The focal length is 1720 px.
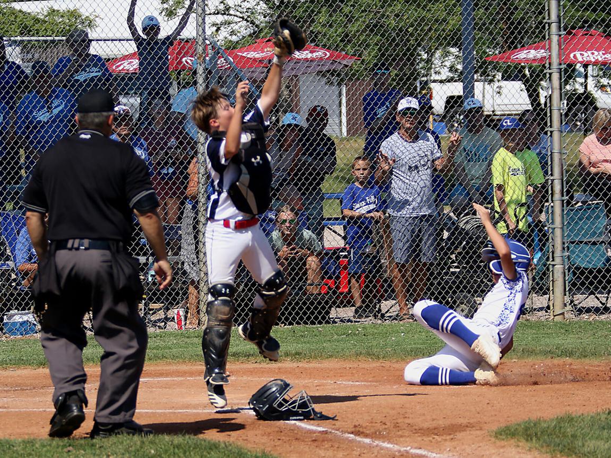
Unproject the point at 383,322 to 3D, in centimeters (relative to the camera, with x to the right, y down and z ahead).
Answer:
(93, 111, 2039)

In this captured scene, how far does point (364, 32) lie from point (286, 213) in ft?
8.21

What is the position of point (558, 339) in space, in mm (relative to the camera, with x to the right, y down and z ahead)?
(2599, 1133, 17649)

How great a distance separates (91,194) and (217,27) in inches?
489

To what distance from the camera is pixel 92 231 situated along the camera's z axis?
30.0ft

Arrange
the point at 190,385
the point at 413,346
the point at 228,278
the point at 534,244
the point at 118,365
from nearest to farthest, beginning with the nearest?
1. the point at 118,365
2. the point at 228,278
3. the point at 190,385
4. the point at 413,346
5. the point at 534,244

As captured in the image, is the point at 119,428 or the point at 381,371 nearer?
the point at 119,428

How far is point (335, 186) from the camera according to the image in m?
28.1

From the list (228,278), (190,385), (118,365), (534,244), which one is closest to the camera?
(118,365)

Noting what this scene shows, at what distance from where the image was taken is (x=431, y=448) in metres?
8.94

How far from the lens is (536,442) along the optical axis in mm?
8825

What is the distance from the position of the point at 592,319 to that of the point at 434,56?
3833 millimetres

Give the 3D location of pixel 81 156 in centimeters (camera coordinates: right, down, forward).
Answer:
(-119, -39, 920)

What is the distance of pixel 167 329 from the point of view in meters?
20.3

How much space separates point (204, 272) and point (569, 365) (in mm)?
5668

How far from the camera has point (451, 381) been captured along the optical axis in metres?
12.9

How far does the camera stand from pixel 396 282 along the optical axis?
65.2 feet

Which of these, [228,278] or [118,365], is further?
[228,278]

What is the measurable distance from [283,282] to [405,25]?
10.00 meters

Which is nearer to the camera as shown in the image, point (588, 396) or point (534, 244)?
point (588, 396)

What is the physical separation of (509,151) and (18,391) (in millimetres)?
8725

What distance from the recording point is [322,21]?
2011 centimetres

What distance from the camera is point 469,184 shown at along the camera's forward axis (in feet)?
66.1
